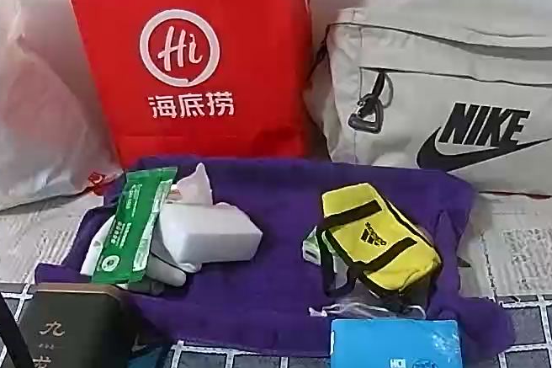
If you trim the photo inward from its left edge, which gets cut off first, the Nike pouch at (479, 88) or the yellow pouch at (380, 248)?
the yellow pouch
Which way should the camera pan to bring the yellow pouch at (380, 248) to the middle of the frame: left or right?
right
